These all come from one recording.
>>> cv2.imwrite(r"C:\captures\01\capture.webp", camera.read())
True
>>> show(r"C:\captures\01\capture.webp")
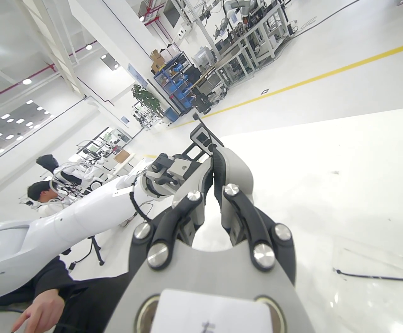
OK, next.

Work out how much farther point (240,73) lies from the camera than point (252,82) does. From the viewpoint, point (240,73) is farther than point (252,82) by approximately 0.64 meters.
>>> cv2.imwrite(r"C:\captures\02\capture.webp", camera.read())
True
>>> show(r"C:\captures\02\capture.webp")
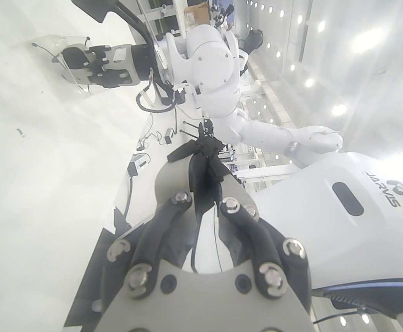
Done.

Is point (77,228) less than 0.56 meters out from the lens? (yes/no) Yes.
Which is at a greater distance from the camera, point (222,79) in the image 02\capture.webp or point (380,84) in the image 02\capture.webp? From the camera's viewpoint, the farther of point (222,79) in the image 02\capture.webp and point (380,84) in the image 02\capture.webp is point (380,84) in the image 02\capture.webp.
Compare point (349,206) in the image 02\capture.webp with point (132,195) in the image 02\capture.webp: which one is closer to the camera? When point (349,206) in the image 02\capture.webp and point (132,195) in the image 02\capture.webp are compared by distance to the camera, the closer is point (349,206) in the image 02\capture.webp.
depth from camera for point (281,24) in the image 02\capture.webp The z-distance from the camera to point (281,24) in the image 02\capture.webp is 4.98 meters.
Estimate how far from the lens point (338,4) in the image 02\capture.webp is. The distance from the camera to point (338,4) in the image 02\capture.webp is 3.41 meters.
